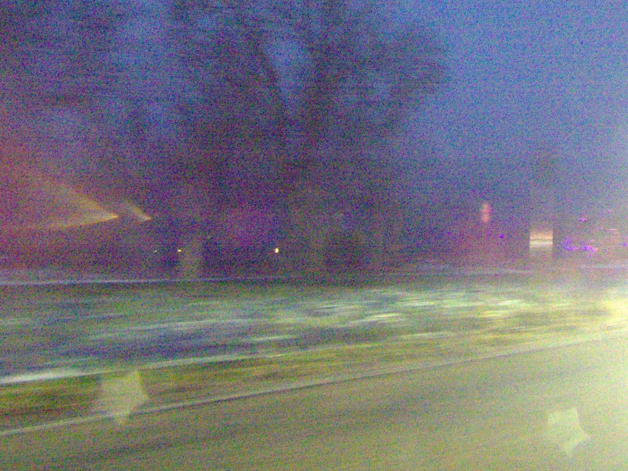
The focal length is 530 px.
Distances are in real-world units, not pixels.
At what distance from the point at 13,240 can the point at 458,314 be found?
6413 cm

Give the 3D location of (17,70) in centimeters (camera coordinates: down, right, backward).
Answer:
(-372, -685, -1339)

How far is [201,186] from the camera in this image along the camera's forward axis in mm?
13425

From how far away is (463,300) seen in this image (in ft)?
31.4

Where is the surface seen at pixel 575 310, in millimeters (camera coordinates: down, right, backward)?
(1152, 4132, -7846)

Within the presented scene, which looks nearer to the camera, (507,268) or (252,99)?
(252,99)

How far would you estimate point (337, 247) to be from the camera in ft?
76.7

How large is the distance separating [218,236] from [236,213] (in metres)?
4.41

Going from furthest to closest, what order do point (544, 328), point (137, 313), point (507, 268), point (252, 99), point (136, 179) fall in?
point (136, 179), point (507, 268), point (252, 99), point (137, 313), point (544, 328)

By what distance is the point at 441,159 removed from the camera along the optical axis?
1970 centimetres

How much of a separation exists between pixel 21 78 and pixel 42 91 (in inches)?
49.3

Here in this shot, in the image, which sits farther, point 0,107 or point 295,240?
point 295,240

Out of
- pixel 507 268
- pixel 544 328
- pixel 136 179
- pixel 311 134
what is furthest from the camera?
pixel 136 179

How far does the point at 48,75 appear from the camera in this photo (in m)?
12.1

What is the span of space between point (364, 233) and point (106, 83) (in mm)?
13928

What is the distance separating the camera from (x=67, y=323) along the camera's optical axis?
8.40 meters

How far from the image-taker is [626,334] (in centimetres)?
677

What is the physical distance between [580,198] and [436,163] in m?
6.70

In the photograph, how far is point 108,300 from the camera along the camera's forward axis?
10005 millimetres

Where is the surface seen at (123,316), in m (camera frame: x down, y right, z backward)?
(1.18, -2.83, -8.49)

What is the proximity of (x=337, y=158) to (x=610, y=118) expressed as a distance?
7.90m

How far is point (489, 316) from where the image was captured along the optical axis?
24.2 ft
